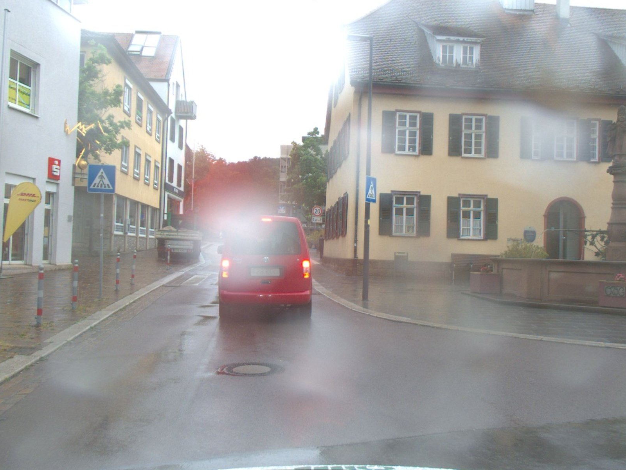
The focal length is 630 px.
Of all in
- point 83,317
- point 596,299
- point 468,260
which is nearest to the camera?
point 83,317

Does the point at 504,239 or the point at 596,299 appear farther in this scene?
the point at 504,239

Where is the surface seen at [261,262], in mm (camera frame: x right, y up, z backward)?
(-909, -463, -11052)

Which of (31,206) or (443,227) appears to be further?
(443,227)

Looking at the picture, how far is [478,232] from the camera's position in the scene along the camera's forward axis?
24861 mm

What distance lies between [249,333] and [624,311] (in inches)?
303

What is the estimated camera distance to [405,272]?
956 inches

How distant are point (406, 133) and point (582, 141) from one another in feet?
23.2

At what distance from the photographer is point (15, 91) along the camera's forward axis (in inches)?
755

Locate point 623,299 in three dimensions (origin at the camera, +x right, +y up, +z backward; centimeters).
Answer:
(640, -127, -1303)

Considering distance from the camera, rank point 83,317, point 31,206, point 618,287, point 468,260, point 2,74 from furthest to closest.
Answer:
point 468,260 > point 31,206 > point 2,74 > point 618,287 > point 83,317

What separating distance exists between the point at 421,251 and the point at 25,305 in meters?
17.1

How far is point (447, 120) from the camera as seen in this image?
2475cm

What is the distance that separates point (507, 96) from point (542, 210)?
4.47 meters

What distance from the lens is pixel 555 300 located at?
14.6 metres

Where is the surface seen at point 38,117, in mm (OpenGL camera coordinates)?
(-8744, 3562, -20076)

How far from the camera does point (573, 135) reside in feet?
82.3

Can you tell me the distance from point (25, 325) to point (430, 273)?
56.7 ft

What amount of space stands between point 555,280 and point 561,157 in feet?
52.6

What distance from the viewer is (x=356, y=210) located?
24.4m

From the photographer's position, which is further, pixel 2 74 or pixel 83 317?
pixel 2 74

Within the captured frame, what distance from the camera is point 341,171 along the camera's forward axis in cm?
2874

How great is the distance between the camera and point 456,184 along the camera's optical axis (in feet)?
81.0
